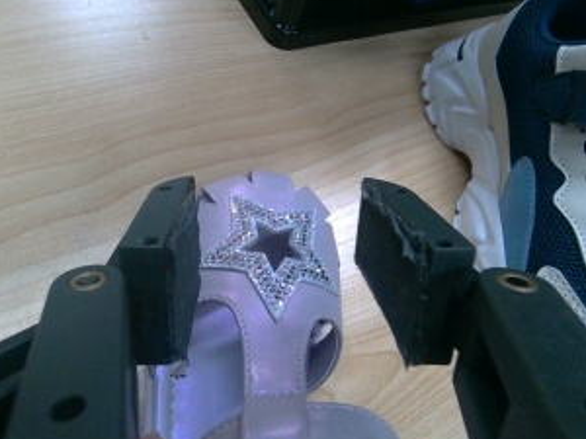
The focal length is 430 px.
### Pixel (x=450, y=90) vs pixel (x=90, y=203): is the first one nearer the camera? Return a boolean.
false

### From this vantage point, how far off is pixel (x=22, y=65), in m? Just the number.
0.199

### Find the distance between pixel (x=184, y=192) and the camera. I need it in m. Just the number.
0.101

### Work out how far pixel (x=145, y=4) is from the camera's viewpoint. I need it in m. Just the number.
0.245

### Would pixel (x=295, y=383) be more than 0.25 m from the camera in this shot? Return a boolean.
false

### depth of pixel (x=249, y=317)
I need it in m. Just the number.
0.121

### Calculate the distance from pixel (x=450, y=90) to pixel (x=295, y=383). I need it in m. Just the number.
0.210

